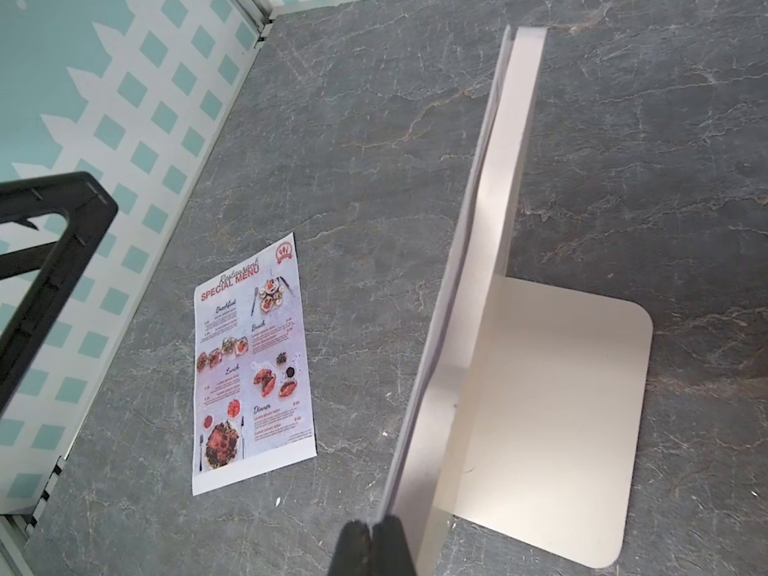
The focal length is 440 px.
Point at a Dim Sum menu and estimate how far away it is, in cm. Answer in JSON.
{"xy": [255, 424], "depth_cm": 40.3}
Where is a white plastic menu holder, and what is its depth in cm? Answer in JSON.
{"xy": [515, 455], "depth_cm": 29.0}
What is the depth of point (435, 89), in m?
0.434
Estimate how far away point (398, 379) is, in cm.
35.2
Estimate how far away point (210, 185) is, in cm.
56.4
